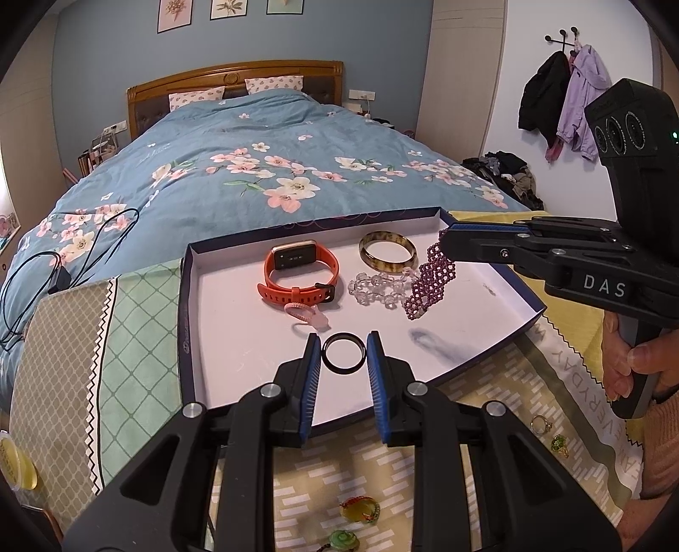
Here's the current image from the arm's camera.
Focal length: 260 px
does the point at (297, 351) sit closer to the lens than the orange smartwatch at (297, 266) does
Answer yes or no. yes
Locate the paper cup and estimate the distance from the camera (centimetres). not in frame
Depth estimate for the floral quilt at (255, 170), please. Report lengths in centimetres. roughly 55.9 centimetres
